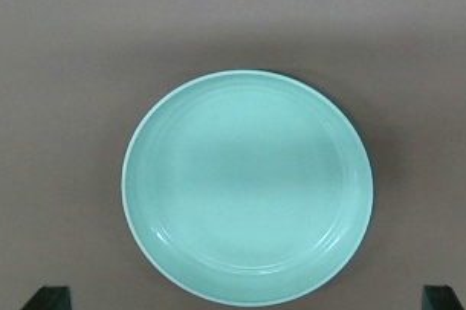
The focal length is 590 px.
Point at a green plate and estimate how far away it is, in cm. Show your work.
Position in the image: (248, 176)
Edges: (122, 188), (372, 188)
Size in pixels = 372 - 122 = 250 px
Real size: about 19.5 cm
Depth = focal length * real size / size in pixels = 590 * 19.5 / 250 = 46.0 cm
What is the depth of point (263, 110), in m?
0.47
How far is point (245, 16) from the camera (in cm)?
46.1
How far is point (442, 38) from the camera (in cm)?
46.1
